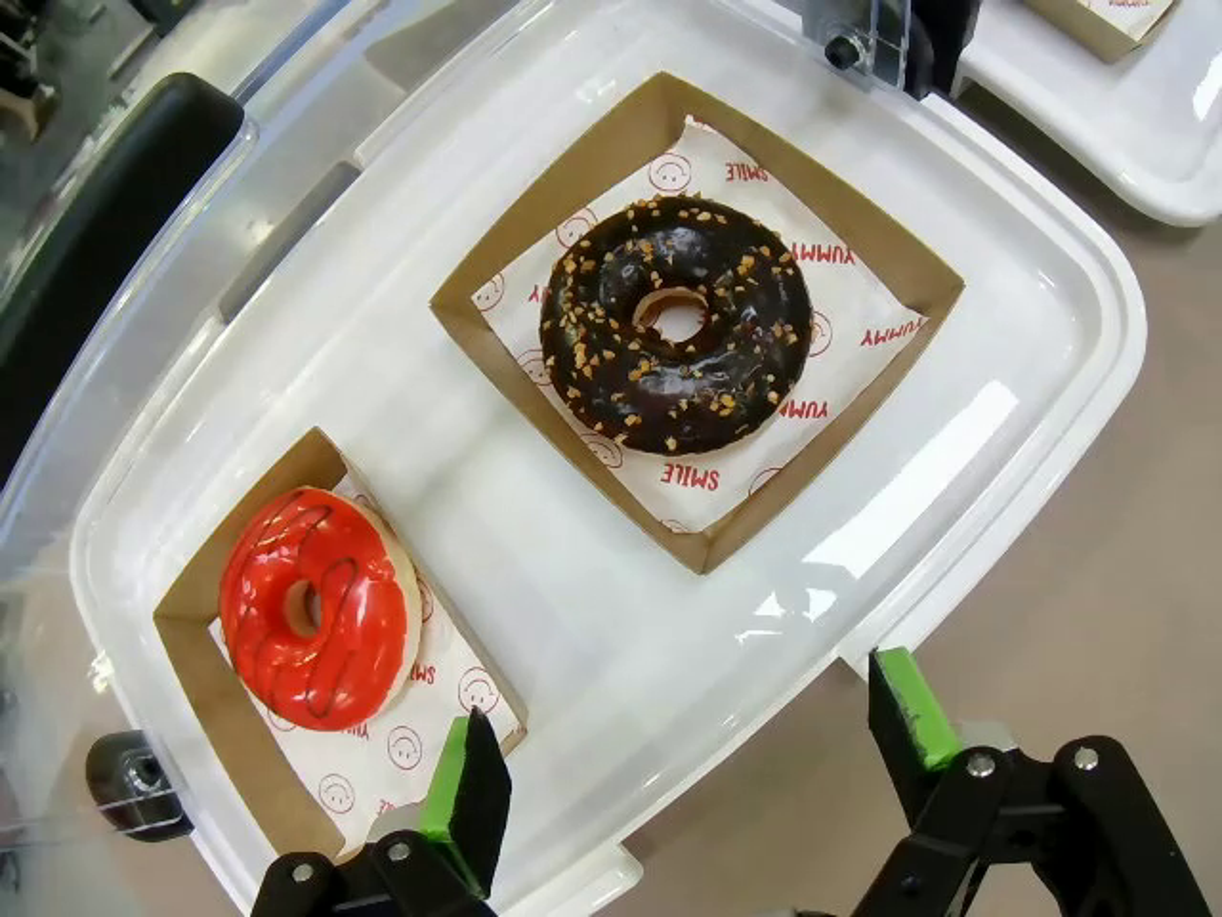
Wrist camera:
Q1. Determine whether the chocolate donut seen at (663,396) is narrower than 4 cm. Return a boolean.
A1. false

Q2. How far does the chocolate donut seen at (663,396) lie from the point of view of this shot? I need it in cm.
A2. 21.6 cm

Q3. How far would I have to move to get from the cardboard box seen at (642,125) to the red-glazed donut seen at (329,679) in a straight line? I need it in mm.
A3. 241 mm

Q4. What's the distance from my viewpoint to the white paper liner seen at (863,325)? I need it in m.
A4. 0.237 m

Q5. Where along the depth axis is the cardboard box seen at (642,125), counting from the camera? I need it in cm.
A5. 24.7 cm

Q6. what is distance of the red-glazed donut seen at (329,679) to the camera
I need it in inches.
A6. 9.2 in

